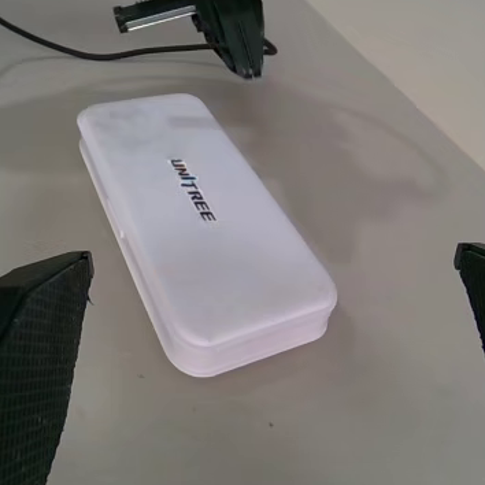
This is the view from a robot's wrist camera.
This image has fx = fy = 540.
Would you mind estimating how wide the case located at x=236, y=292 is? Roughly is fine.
Maybe 9 centimetres.
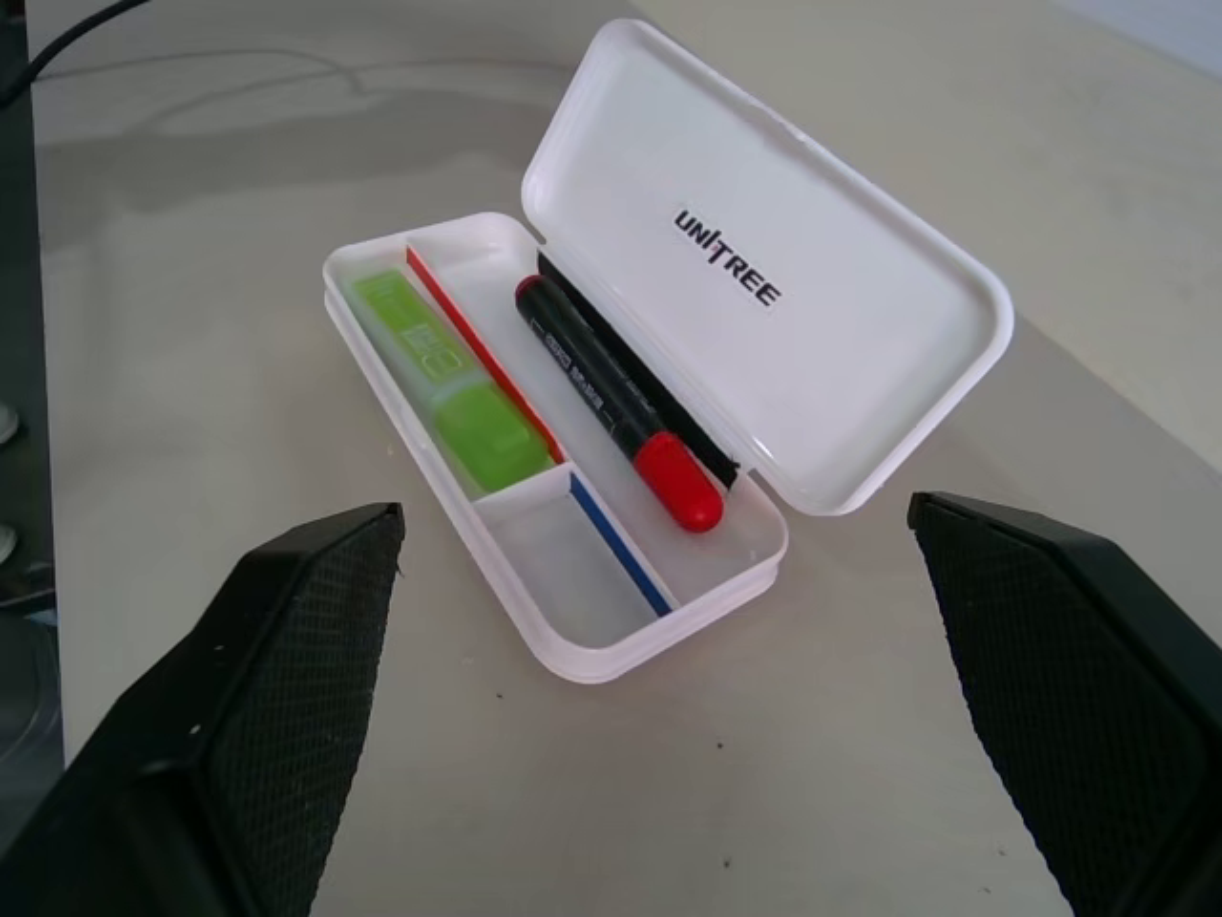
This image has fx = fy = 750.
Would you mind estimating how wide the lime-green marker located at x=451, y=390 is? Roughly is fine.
Maybe 3 centimetres.
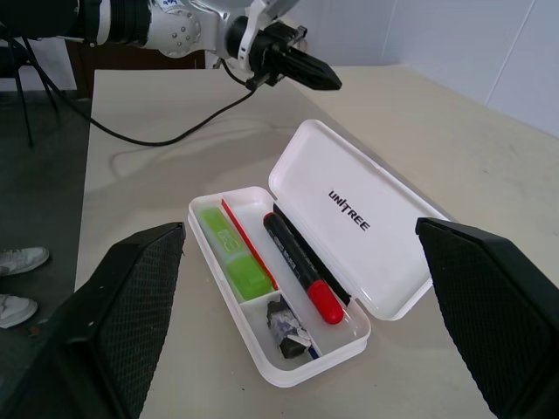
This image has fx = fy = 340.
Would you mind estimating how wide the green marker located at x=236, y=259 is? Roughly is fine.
Maybe 3 centimetres.
